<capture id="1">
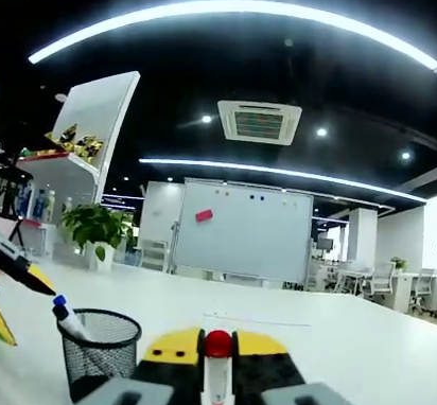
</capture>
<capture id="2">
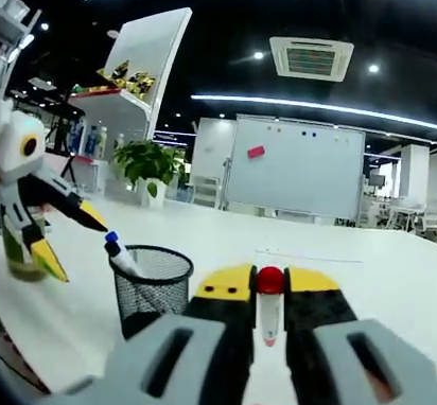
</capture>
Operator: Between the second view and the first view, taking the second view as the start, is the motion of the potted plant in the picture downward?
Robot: Yes
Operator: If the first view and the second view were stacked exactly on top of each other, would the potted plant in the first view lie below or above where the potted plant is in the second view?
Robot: Below
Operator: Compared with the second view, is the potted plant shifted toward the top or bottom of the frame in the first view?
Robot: Bottom
